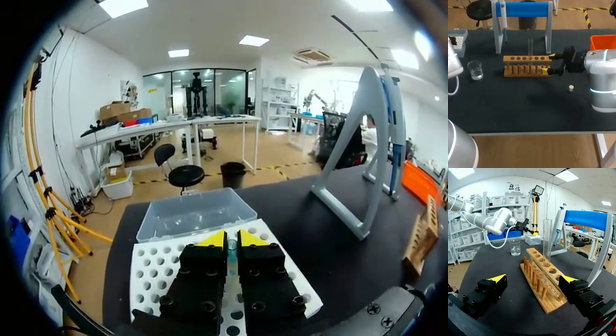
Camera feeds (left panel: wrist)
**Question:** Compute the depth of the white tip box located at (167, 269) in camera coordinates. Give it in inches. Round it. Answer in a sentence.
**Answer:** Measured from the camera, the white tip box located at (167, 269) is 3in away.

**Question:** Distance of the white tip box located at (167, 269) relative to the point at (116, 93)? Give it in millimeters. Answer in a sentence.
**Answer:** The point at (116, 93) and the white tip box located at (167, 269) sit about 3944mm from each other.

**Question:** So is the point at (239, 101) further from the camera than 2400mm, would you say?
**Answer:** Yes.

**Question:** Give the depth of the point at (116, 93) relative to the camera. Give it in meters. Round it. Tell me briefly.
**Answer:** The camera is separated from the point at (116, 93) by 2.27m.

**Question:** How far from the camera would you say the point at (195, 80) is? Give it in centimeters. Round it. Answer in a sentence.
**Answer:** From the viewpoint of this photo, the point at (195, 80) is 236cm away.

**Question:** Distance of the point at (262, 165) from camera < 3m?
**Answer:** Yes.

